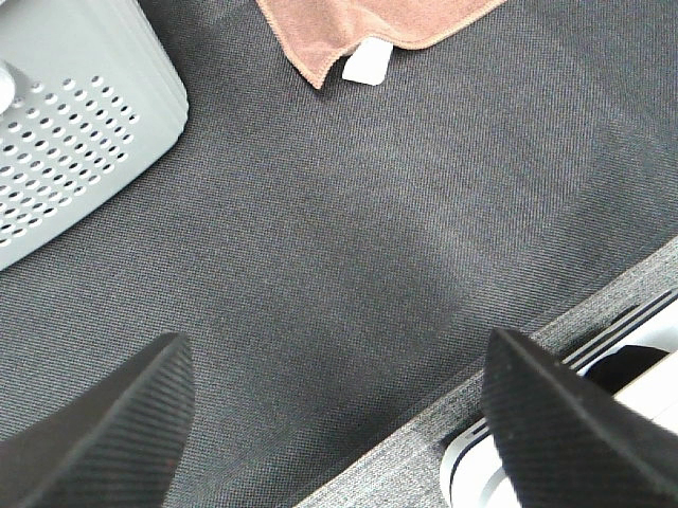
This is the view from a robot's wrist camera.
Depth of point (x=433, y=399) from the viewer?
About 30.1 centimeters

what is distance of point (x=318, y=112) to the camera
About 35.2 centimeters

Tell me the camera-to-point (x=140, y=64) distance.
About 27.8 centimeters

